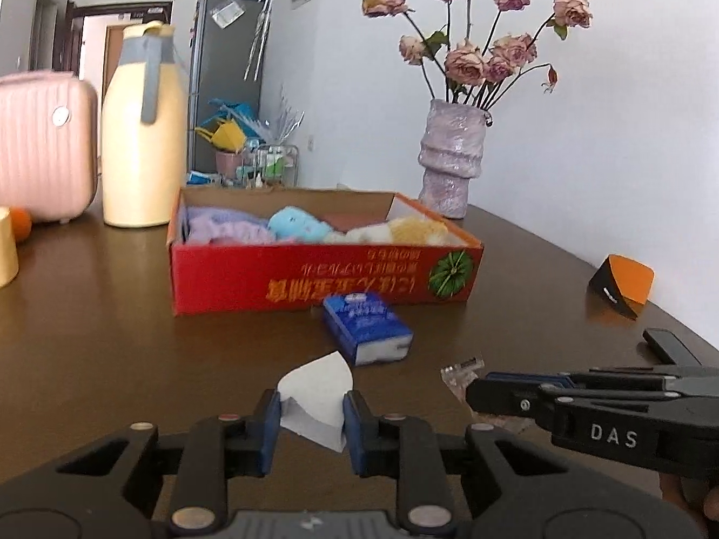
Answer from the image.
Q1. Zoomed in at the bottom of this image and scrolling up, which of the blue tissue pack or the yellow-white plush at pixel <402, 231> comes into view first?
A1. The blue tissue pack

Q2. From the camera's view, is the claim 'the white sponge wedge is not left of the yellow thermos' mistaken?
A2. No

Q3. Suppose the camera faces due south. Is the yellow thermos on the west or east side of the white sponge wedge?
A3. East

